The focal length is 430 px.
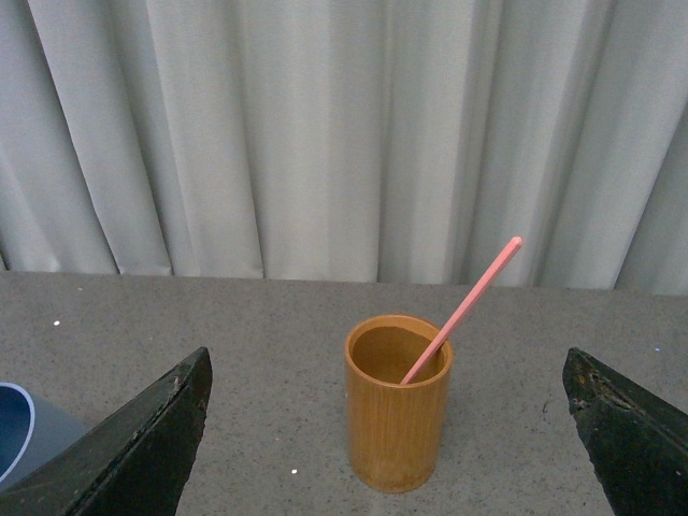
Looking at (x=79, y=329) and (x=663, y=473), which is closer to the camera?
(x=663, y=473)

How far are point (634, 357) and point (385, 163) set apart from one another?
1.271 ft

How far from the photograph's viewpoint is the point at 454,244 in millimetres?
619

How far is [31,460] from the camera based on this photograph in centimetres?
27.8

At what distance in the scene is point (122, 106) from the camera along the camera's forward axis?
0.529 m

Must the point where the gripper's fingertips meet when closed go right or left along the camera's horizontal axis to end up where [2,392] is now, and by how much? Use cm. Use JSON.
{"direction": "left", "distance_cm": 25.5}

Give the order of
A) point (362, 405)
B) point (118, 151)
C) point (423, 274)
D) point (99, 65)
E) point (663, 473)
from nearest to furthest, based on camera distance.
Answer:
point (663, 473)
point (362, 405)
point (99, 65)
point (118, 151)
point (423, 274)

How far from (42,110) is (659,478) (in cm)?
66.5

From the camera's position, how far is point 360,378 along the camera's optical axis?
306 millimetres

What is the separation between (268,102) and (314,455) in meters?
0.411

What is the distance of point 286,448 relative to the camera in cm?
39.8

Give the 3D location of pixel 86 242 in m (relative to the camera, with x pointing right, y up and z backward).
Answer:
(-0.382, 0.031, -0.630)

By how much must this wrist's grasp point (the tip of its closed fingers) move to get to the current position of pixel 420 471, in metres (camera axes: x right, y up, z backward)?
(0.056, -0.152, -0.256)

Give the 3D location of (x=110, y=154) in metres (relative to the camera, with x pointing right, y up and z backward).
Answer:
(-0.299, 0.139, -0.542)

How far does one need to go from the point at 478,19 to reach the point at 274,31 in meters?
0.228

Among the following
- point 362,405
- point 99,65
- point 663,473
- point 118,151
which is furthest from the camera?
point 118,151

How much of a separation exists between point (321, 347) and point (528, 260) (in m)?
0.333

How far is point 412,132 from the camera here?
0.553 m

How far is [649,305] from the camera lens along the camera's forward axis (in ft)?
1.931

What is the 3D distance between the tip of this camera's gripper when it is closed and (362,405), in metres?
0.234

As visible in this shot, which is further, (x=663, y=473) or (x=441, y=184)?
(x=441, y=184)

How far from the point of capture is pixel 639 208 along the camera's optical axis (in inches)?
22.45

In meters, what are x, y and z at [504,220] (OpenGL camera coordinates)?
(0.231, 0.061, -0.616)

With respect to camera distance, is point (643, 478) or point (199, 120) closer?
point (643, 478)

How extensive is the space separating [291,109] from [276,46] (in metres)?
0.071

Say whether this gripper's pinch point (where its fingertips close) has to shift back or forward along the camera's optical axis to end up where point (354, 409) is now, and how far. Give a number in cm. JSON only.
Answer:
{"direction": "forward", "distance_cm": 23.2}

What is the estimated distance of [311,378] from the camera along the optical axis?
473mm
